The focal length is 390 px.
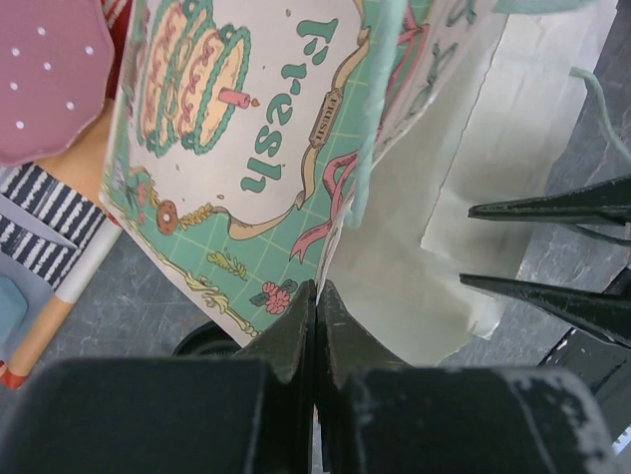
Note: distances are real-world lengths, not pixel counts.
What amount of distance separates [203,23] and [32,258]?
1.030 ft

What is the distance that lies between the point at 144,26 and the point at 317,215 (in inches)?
6.28

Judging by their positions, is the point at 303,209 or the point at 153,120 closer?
the point at 303,209

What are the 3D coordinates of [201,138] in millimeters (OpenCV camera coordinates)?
(-58, -51, 201)

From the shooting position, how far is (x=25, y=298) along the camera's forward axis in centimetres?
38.5

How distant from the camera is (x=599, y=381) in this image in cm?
39.1

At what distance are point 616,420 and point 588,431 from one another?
499 mm

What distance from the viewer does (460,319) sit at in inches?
8.22

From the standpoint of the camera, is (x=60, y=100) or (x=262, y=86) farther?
(x=60, y=100)

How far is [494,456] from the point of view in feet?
0.094

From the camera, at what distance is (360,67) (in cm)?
14.8

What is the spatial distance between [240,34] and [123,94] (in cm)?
9.6

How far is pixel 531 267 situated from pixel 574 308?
0.826ft

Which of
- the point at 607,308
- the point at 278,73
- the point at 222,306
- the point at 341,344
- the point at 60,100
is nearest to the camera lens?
the point at 341,344

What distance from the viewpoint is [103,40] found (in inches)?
13.60

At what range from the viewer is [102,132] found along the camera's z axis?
36.4 cm

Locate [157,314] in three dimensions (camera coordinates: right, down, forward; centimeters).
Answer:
(-15.7, 7.8, 39.0)

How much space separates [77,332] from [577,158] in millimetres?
520

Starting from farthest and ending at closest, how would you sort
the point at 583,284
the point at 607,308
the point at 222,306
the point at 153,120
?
the point at 583,284 → the point at 153,120 → the point at 222,306 → the point at 607,308

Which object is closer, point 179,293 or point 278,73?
point 278,73

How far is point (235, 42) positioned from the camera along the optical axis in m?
0.186

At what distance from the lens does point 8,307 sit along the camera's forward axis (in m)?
0.356

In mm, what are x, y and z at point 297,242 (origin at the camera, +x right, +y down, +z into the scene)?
(-8, 3, 168)
